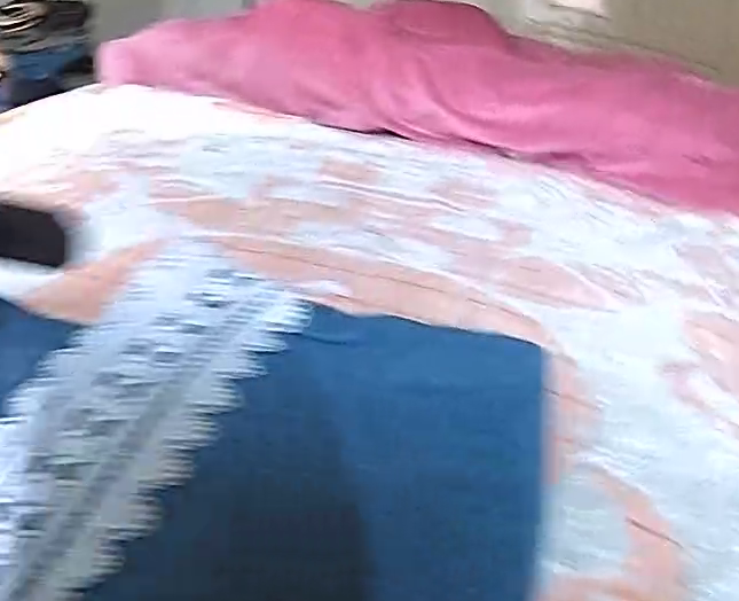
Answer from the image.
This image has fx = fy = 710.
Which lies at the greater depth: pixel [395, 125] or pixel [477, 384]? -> pixel [395, 125]
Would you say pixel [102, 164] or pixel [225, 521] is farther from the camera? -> pixel [102, 164]
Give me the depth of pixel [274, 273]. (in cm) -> approx. 41.9 cm
